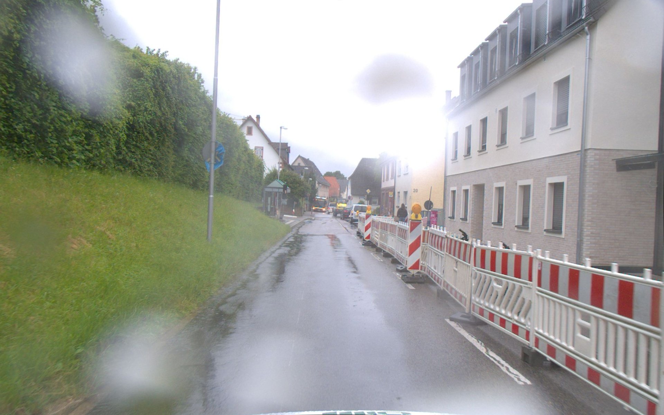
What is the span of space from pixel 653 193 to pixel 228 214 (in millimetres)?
15140

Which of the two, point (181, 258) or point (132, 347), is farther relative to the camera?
point (181, 258)

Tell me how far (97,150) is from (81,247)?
674 centimetres

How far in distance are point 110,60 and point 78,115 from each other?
1835 mm

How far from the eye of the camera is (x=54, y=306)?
5.58 m

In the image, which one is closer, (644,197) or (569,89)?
(644,197)

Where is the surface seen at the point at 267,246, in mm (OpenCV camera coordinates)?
(-2516, 1460, 20155)

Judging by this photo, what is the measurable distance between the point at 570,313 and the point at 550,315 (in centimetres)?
56

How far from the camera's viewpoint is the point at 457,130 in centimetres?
2833

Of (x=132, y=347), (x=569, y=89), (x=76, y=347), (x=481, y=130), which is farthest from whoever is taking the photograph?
(x=481, y=130)

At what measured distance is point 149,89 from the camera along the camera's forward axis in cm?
1735

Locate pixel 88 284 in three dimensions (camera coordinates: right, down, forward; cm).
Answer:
(-298, 91, 668)

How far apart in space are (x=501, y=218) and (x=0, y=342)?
64.0ft

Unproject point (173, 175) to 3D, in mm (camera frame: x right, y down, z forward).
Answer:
(-6313, -1039, 21548)

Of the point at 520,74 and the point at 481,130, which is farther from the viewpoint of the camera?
the point at 481,130

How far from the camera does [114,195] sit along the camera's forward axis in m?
11.9

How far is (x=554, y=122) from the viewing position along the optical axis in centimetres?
1662

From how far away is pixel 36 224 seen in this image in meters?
7.61

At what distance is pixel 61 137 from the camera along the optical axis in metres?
12.1

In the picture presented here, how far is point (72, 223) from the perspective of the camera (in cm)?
869

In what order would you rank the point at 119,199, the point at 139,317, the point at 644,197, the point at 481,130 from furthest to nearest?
the point at 481,130 > the point at 644,197 > the point at 119,199 > the point at 139,317

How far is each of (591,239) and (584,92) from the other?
372cm

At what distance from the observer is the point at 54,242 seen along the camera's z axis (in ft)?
24.5
